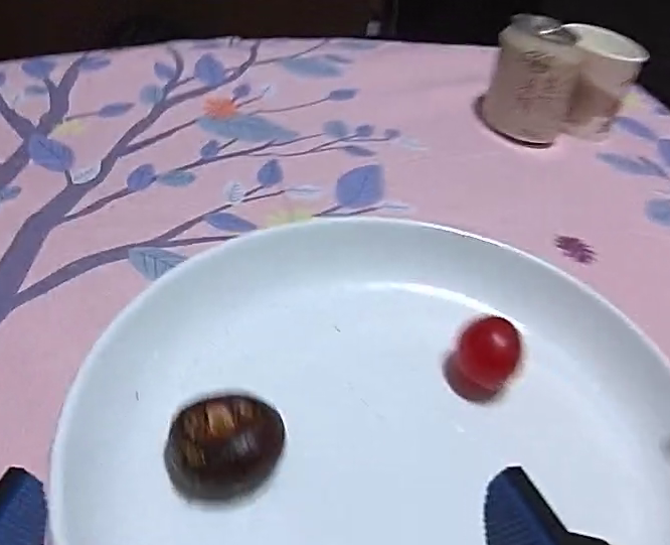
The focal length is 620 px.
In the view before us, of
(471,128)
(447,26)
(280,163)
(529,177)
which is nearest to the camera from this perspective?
(280,163)

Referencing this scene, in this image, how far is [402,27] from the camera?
1185 millimetres

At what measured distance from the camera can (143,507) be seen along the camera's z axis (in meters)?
0.193

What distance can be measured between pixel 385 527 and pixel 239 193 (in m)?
0.217

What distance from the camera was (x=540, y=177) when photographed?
0.431m

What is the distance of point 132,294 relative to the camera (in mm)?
282

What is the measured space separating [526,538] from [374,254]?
8.16 inches

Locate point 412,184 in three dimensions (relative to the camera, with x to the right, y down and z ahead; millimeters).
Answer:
(50, -56, 394)

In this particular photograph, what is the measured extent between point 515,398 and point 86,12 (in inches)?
44.22

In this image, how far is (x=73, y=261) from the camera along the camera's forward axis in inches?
11.57

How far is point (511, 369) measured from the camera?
0.252 meters

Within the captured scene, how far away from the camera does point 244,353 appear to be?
255 millimetres

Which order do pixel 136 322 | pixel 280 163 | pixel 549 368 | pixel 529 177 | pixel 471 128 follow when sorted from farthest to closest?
pixel 471 128, pixel 529 177, pixel 280 163, pixel 549 368, pixel 136 322

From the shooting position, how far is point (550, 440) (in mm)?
248

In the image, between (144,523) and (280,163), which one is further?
(280,163)

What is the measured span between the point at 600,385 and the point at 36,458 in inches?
9.64

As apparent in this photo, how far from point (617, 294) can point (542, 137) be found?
16.5 centimetres

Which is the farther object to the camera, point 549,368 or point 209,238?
point 209,238

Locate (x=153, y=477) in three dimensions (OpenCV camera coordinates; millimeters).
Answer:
(-64, 72, 204)

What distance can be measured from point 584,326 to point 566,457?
66 millimetres

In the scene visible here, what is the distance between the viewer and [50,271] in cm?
28.6

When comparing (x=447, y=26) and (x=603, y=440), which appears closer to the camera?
(x=603, y=440)

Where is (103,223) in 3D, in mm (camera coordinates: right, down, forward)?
(-126, -28, 322)
